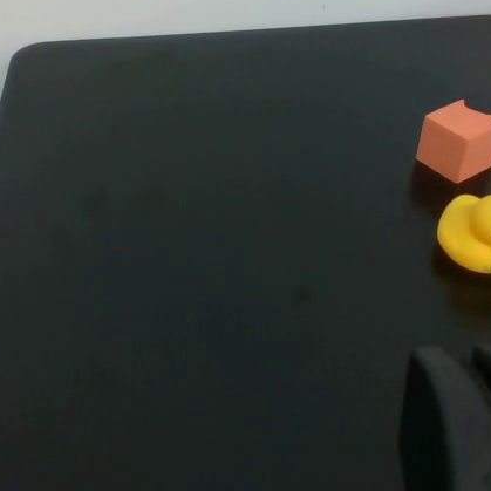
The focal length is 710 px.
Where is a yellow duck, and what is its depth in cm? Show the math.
Position in the image: (481, 230)
Endpoints: (481, 198), (481, 272)
Size in the image = 272 - 198 = 74 px
True size ≈ 4.4 cm
Distance = focal length · true size / size in the image = 710 · 4.4 / 74 = 42.2 cm
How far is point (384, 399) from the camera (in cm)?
36.3
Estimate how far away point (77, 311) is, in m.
0.413
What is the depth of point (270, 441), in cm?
34.5
